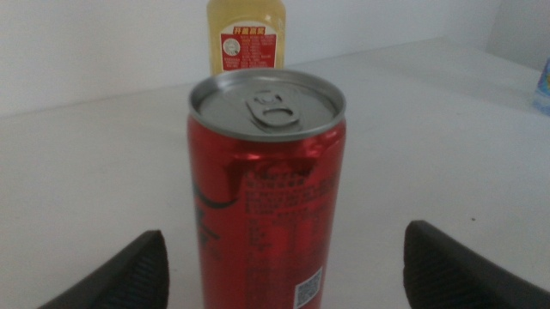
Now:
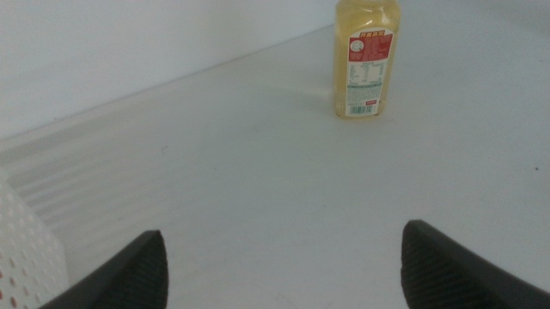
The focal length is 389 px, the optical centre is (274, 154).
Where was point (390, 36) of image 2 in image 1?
[273, 37]
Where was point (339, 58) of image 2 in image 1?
[213, 69]
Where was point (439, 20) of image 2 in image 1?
[348, 83]
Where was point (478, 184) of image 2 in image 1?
[399, 238]
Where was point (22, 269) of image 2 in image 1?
out of view
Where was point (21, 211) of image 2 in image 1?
out of view
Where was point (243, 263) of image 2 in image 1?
out of view
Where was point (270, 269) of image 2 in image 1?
out of view
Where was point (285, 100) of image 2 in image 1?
[160, 146]
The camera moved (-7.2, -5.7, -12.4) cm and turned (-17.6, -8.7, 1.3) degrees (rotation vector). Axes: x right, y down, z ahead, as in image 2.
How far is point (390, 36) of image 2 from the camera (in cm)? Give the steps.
In image 1: (273, 37)
Lens distortion: small
Corrected for the turn = (273, 37) rotated by (17.6, 8.7, -1.3) degrees = (333, -115)
Disparity in y = -115 − 36 = -151 px
Pixels from centre = -115 − 154 = -269 px
Depth = (focal length × move down − pixels from centre × move ahead) / disparity = (389 × (-5.7) − (-269) × (-12.4)) / (-151) = (-2217.3 − 3335.6) / (-151) = -5552.9 / (-151) = 36.8 cm
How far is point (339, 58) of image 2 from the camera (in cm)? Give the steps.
In image 1: (213, 69)
Lens distortion: small
Corrected for the turn = (213, 69) rotated by (17.6, 8.7, -1.3) degrees = (266, -67)
Disparity in y = -67 − 58 = -125 px
Pixels from centre = -67 − 154 = -221 px
Depth = (focal length × move down − pixels from centre × move ahead) / disparity = (389 × (-5.7) − (-221) × (-12.4)) / (-125) = (-2217.3 − 2740.4) / (-125) = -4957.7 / (-125) = 39.7 cm
